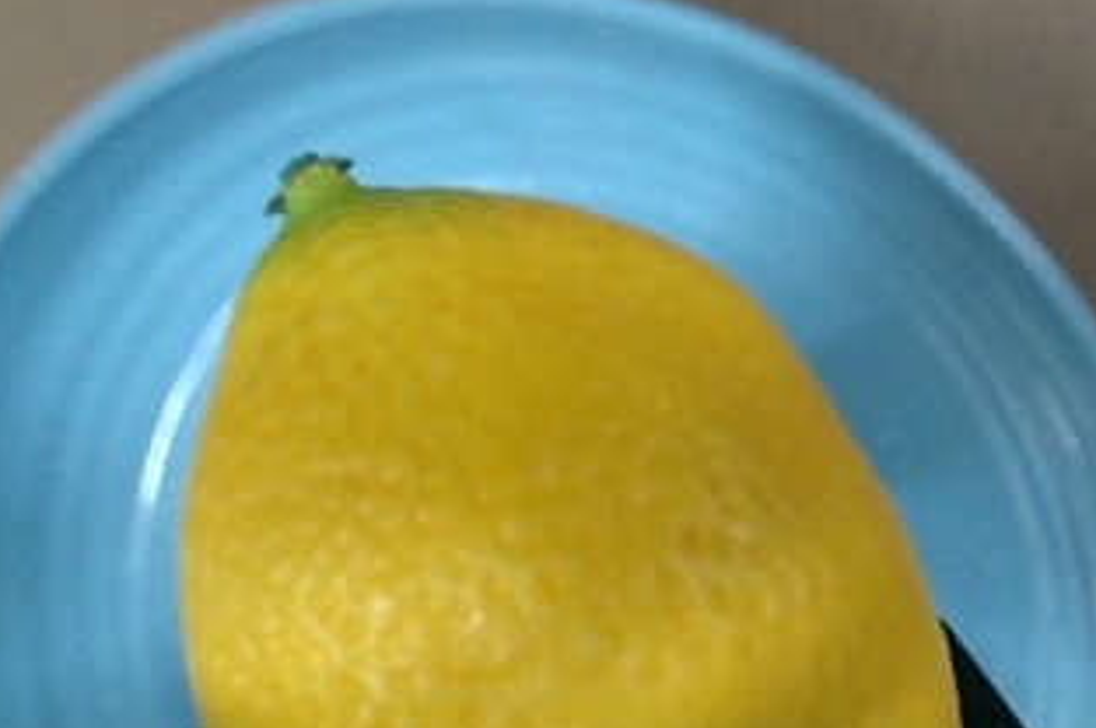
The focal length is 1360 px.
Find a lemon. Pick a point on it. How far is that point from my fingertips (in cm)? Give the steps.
Where the fingertips would meet: at (630, 656), depth ≈ 16.4 cm
Lemon: at (565, 645), depth ≈ 10.4 cm
Forward = object depth - fingertip depth = 10.4 - 16.4 = -6.0 cm
Right of the fingertips ≈ -0.1 cm
Down from the fingertips ≈ -2.3 cm
Total distance = √(forward² + right² + down²) = √((-6.0)² + (-0.1)² + (-2.3)²) = 6.4 cm
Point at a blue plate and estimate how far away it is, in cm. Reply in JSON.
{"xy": [15, 579], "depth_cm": 20.6}
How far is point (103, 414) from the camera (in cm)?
20.6
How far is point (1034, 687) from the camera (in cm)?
18.4
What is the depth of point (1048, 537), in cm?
18.2
